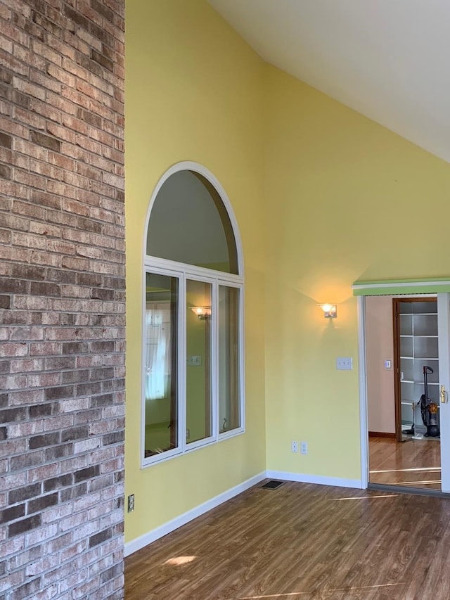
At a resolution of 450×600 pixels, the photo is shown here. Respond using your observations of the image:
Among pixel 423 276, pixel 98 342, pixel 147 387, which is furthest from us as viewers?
pixel 423 276

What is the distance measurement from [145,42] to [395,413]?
570cm

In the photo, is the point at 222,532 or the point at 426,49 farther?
the point at 222,532

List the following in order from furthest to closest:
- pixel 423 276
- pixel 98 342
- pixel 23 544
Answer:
pixel 423 276, pixel 98 342, pixel 23 544

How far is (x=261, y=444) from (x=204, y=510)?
4.40ft

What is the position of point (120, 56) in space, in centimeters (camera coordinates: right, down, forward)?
(-54, -127, 283)

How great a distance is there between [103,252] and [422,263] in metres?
3.79

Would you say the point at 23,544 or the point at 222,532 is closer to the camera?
the point at 23,544

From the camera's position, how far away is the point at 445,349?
5.34 meters

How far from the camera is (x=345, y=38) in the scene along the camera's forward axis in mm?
3826

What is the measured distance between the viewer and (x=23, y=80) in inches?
88.6

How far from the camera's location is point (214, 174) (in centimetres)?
521

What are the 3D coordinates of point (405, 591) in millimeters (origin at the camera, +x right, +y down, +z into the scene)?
(1101, 1782, 3314)

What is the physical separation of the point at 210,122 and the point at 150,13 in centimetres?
117

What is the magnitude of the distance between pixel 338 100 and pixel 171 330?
320cm

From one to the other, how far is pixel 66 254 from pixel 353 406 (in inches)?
159

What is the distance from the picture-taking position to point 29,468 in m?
2.20

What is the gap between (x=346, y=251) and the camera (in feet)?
19.1

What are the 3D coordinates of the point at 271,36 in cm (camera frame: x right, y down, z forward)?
(43, -248, 511)

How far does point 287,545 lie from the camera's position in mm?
4105

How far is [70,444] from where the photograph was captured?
94.7 inches

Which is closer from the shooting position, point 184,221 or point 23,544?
point 23,544

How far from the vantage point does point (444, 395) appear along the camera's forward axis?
5316 mm
